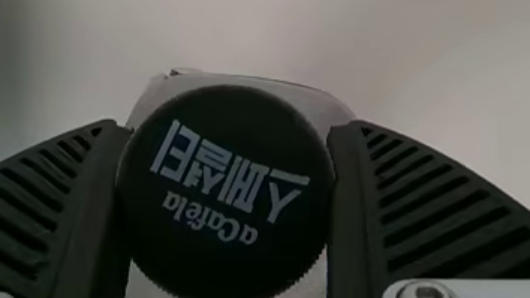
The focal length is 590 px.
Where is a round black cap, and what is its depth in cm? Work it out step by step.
Location: (225, 175)
Opposite edges: (119, 196), (330, 196)
Span in the image = 330 − 119 = 211 px
True span ≈ 3.7 cm
Depth = focal length × true span / span in the image = 590 × 3.7 / 211 = 10.3 cm
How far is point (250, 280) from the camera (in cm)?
10.2
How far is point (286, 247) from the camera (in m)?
0.102
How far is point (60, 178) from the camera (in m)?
0.103
